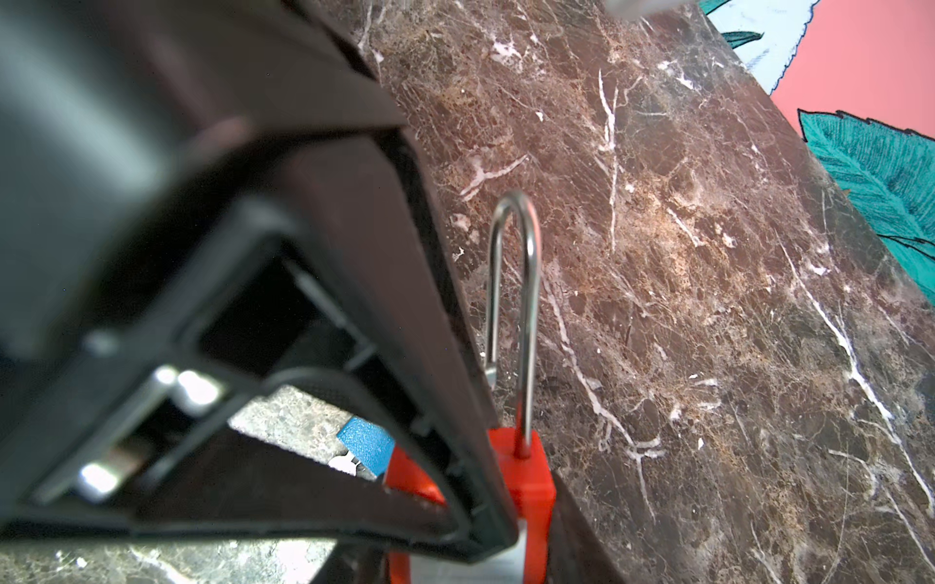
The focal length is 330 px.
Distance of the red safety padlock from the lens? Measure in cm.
Approx. 7.6 centimetres

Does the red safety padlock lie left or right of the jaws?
Right

